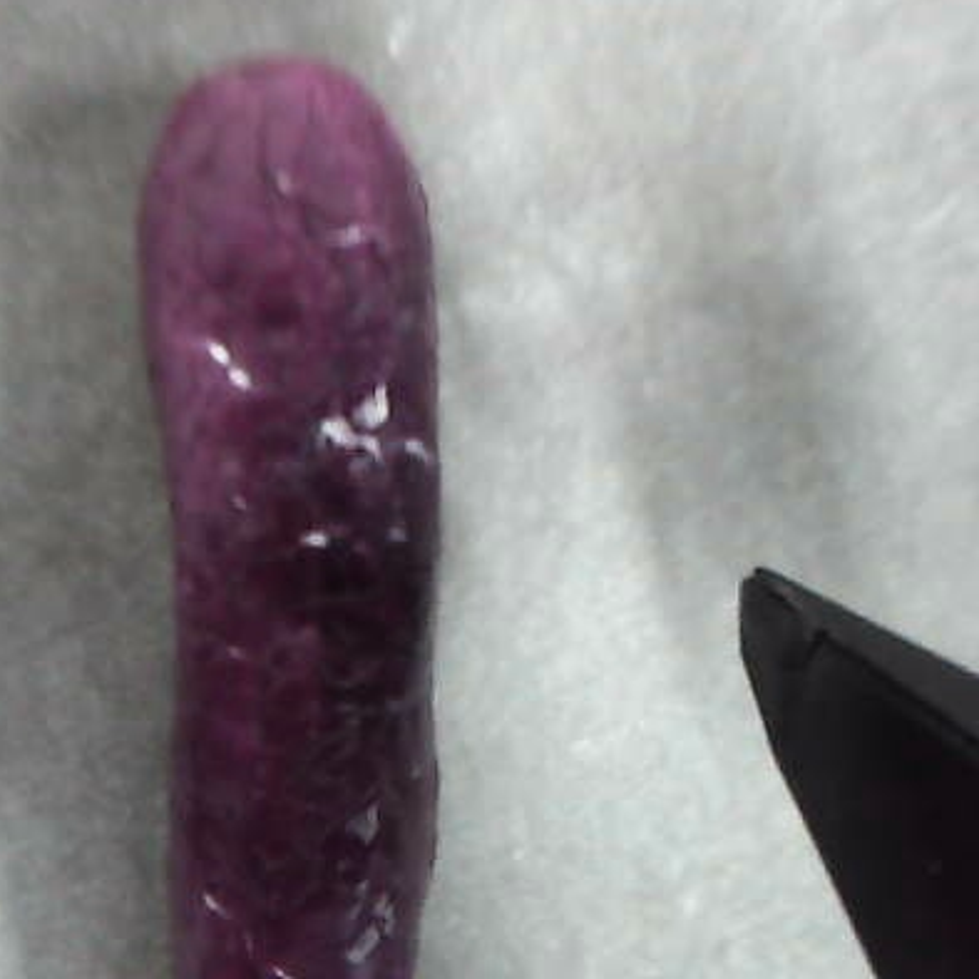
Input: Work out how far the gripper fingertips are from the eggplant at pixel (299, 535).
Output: Distance is 0.5 inches.
